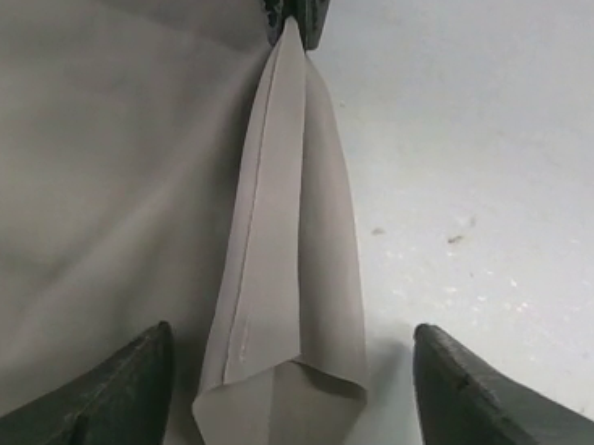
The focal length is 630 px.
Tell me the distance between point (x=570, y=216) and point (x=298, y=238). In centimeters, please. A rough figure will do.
Close to 7 centimeters.

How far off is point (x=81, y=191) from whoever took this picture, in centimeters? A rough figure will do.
Approximately 16 centimeters.

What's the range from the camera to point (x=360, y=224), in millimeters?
The depth is 165 millimeters.

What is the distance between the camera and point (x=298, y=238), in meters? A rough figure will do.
That's 0.16 meters.

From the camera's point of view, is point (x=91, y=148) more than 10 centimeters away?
yep

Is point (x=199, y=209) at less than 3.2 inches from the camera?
nope

